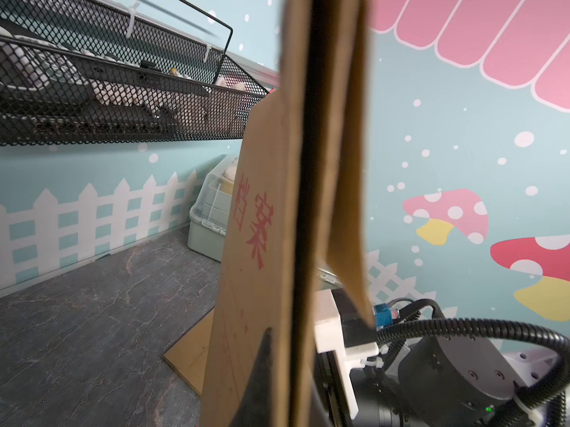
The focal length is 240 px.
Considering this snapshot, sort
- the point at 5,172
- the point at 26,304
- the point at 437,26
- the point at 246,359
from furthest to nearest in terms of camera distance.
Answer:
the point at 437,26 → the point at 26,304 → the point at 5,172 → the point at 246,359

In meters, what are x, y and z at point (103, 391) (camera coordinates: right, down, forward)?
(-0.263, 0.242, 0.347)

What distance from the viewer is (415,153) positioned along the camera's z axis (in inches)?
24.89

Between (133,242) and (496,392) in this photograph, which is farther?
(133,242)

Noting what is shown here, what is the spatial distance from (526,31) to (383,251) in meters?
0.55

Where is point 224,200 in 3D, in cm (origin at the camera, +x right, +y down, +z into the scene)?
(-14.0, -2.8, 54.8)

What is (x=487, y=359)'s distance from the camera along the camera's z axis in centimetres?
20.0

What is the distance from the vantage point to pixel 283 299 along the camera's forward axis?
7.6 centimetres

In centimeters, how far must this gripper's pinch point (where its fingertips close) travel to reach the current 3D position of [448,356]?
17.0

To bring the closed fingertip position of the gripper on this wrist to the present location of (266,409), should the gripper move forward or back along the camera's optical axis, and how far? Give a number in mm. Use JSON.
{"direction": "back", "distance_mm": 37}

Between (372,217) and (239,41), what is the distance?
1.831 feet

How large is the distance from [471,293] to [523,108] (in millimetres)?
428

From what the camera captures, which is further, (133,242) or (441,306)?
(441,306)

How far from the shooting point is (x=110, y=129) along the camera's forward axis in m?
0.24

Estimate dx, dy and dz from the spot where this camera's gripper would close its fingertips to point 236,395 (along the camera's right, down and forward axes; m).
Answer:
(-0.021, 0.031, 0.016)

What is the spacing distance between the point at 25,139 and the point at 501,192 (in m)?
0.81

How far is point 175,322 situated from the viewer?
0.47m

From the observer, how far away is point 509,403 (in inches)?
7.07

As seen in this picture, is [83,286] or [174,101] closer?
[174,101]

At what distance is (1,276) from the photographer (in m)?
0.39

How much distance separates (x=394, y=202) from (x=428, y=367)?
1.769 feet

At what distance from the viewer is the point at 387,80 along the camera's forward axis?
24.61 inches

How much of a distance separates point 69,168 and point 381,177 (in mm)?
700

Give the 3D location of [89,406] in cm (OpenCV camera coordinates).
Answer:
(-26.9, 24.9, 33.0)

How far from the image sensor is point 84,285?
0.44m

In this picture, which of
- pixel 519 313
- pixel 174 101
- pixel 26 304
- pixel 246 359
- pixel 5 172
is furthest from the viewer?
pixel 519 313

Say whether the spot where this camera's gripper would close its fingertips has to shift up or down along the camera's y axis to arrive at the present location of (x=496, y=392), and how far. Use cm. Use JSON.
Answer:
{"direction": "down", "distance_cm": 7.3}
